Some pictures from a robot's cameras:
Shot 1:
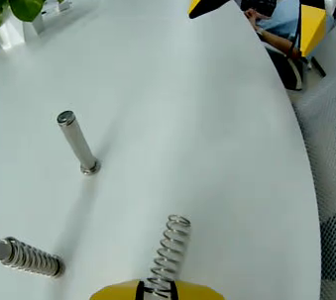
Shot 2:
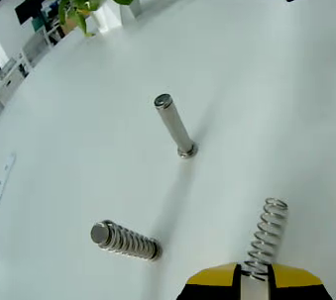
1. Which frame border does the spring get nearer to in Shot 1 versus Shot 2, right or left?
left
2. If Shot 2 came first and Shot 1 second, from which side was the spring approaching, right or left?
right
